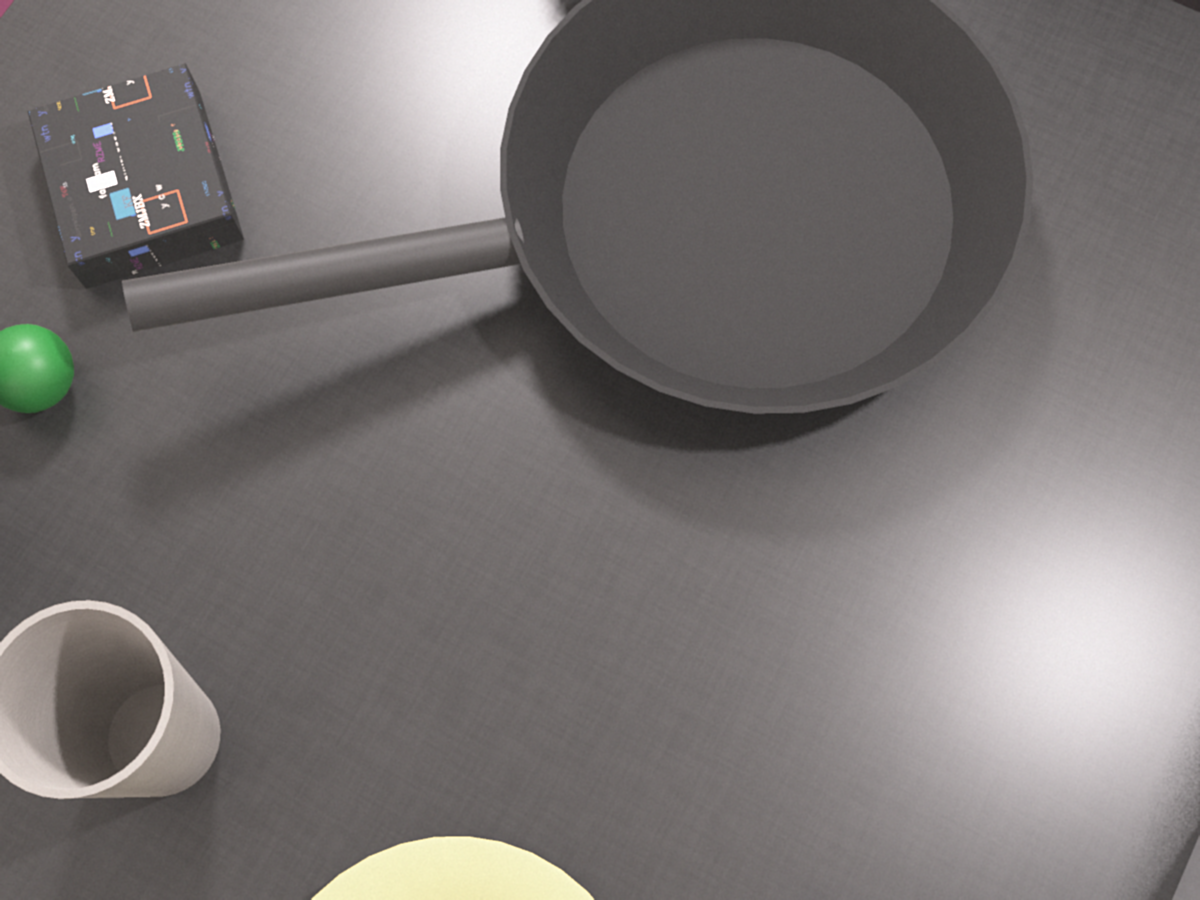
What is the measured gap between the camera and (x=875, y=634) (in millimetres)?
649

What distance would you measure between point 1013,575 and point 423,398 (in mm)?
276

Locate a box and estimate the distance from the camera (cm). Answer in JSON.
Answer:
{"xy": [134, 176], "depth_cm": 69.4}

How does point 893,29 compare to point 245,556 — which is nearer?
point 245,556

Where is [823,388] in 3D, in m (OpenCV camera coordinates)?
(0.100, -0.027, 0.664)

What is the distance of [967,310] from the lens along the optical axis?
2.157ft

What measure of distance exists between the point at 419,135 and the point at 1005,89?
278mm

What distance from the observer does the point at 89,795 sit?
1.733 feet

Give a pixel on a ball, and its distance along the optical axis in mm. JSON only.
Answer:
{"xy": [33, 368], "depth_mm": 654}

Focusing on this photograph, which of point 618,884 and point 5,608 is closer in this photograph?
point 618,884

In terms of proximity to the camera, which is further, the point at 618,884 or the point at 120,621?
the point at 618,884

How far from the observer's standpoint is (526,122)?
0.690 m

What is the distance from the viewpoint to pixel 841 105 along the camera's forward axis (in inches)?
28.63

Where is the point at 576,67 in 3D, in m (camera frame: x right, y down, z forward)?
(-0.011, -0.182, 0.710)

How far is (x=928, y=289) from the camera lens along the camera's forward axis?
696mm

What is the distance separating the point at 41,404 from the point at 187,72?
0.572ft

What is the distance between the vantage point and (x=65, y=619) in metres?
0.553

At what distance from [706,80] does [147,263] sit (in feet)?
0.929

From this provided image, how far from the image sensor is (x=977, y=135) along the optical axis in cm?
69.7
